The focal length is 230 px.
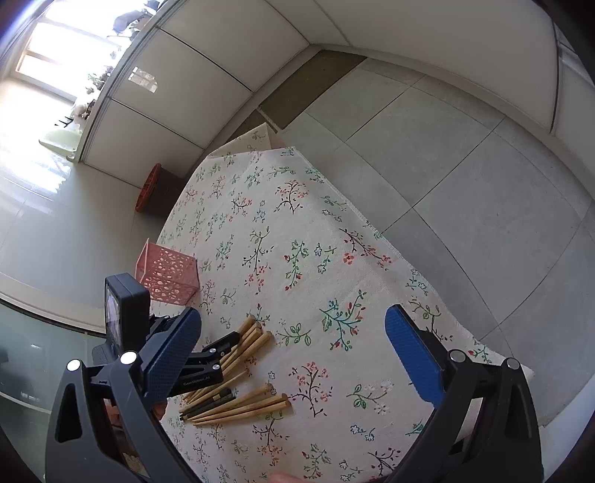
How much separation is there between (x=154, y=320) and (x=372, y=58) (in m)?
1.037

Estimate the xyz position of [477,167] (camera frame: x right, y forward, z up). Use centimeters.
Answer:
(38.8, 34.7, 16.6)

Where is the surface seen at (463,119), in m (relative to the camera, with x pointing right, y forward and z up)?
(0.413, 0.379, 0.308)

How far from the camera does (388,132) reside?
0.515 metres

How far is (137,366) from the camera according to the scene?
0.197 feet

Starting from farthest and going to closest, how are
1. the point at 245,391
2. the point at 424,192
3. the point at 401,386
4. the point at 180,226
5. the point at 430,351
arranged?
the point at 180,226, the point at 424,192, the point at 245,391, the point at 401,386, the point at 430,351

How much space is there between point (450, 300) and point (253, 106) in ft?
3.920

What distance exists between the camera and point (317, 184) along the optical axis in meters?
0.291

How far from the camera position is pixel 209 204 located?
16.80 inches

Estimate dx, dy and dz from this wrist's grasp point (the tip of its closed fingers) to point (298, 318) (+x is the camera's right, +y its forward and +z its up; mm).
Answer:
(3, 90, -35)

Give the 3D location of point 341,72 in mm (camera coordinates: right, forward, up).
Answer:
(195, 714, 696)

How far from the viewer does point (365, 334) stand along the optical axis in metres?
0.172

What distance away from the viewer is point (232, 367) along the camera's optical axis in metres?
0.254

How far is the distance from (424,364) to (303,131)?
811 millimetres

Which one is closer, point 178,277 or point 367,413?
point 367,413

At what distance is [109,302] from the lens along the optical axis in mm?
164

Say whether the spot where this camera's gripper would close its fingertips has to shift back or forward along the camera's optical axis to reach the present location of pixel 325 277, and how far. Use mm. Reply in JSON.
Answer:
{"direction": "forward", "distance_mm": 84}

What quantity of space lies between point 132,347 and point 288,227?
20.7 cm

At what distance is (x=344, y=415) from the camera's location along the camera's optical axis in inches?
6.12

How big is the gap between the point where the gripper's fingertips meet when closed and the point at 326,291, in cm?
8.4

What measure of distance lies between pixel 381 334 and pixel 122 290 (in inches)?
8.60

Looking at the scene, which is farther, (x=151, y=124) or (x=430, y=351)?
(x=151, y=124)

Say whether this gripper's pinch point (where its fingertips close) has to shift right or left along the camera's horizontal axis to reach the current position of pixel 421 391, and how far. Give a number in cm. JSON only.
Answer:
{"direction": "right", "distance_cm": 5.0}

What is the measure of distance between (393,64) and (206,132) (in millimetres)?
936

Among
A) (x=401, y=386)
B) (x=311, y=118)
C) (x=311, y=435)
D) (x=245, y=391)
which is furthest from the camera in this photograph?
(x=311, y=118)

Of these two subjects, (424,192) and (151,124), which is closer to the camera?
(424,192)

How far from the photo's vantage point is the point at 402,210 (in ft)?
1.469
